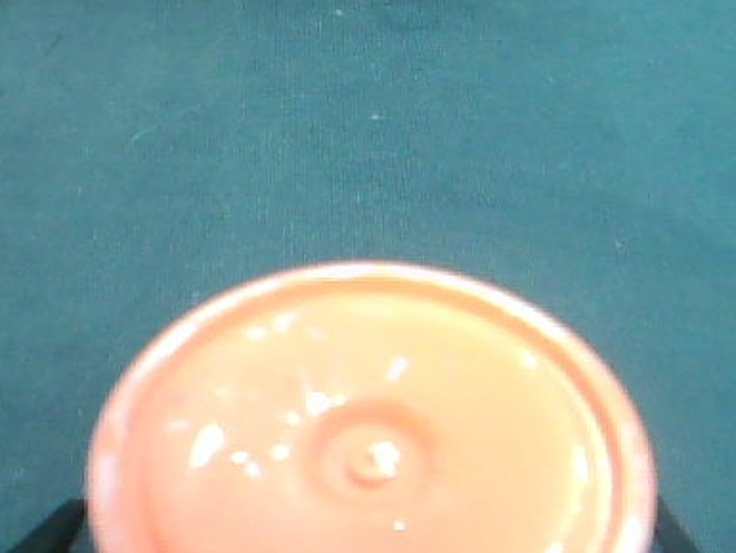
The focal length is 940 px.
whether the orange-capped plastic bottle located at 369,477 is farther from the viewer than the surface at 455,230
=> nope
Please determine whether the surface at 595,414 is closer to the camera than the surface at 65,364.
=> yep
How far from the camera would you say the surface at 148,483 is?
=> It's about 8.3 cm away.
